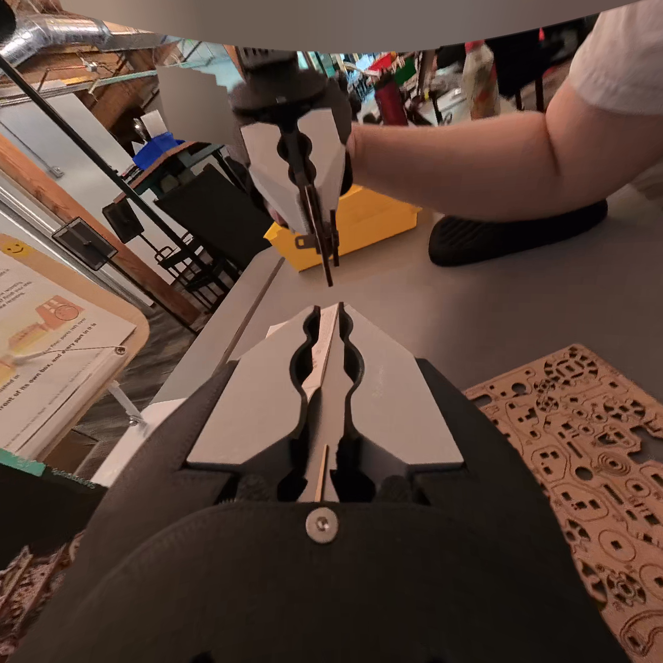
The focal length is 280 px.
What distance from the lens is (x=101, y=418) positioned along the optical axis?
255.0 centimetres

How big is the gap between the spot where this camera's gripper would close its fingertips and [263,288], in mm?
543

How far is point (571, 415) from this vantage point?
0.621ft

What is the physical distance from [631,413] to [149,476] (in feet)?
0.84

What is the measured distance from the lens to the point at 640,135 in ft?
0.72

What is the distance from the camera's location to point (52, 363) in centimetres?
32.5

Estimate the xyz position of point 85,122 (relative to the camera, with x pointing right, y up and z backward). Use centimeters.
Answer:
(-382.6, 325.7, -432.6)

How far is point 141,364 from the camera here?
301.6cm

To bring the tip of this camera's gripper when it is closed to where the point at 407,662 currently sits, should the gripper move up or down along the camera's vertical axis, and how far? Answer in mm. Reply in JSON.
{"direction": "down", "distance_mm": 58}

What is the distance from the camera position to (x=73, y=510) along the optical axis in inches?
9.86

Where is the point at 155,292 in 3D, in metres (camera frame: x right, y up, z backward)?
(-1.761, 0.389, -2.784)

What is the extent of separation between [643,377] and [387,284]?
27.6cm

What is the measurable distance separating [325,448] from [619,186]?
14.67 inches

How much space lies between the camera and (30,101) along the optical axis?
3793mm

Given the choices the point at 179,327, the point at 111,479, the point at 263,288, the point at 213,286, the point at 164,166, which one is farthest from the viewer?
the point at 213,286

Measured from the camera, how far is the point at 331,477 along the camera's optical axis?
247 millimetres

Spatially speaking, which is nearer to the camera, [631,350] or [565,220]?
[631,350]

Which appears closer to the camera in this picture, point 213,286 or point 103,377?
point 103,377

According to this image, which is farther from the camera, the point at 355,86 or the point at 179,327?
the point at 179,327

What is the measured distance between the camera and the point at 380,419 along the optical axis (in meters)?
0.07

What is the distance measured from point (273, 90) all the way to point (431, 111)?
1.25m

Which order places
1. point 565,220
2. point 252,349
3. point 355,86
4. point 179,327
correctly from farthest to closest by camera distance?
point 179,327 > point 355,86 > point 565,220 > point 252,349

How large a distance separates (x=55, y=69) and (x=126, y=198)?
3.22 metres

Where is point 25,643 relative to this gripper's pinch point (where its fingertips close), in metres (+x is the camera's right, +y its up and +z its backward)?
(-0.045, -0.061, 0.111)

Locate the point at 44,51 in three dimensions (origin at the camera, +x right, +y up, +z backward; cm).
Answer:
(-367.9, 358.6, -356.0)

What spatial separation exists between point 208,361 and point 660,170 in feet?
2.22

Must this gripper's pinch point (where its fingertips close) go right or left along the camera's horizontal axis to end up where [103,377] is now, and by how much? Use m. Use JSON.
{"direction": "left", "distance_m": 0.278}
